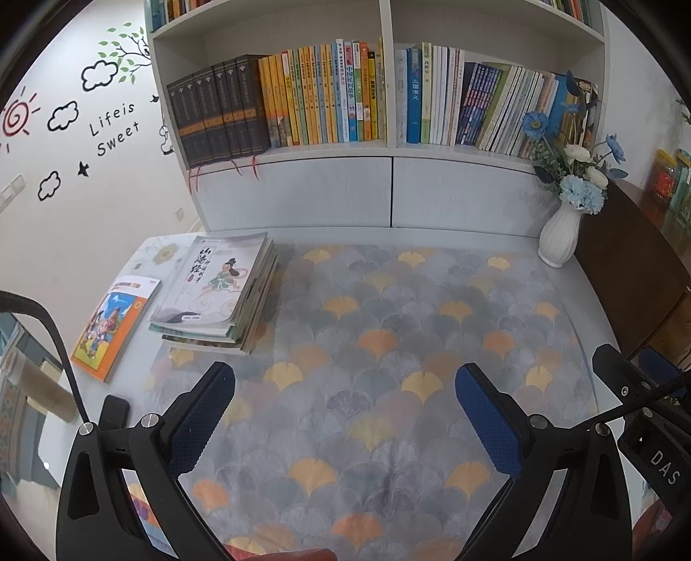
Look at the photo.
The bookshelf at pixel (389, 147) or point (215, 343), which one's closer?
A. the bookshelf at pixel (389, 147)
B. point (215, 343)
-> B
Tell me how far into the scene point (221, 353) sits, measured from the camera.
A. 200 mm
B. 381 mm
-> B
the camera and point (335, 183) more than 1300 mm apart?
A. No
B. Yes
-> A
Which of point (156, 200) and point (364, 246) is at the front, depth-wise?
A. point (364, 246)
B. point (156, 200)
-> A
Find the depth of point (162, 184).
A. 2700 mm
B. 1503 mm
-> B
Give the 3D distance separating the bookshelf at pixel (389, 147) and point (364, 246).
A. 214 mm
B. 396 mm
-> A
Say the depth of point (401, 244).
A. 550 mm
B. 174 mm
C. 309 mm
D. 98 mm
-> A
Let me check the distance from point (162, 184) to point (221, 353).
A. 1789 mm
B. 7948 mm
C. 3770 mm
-> A
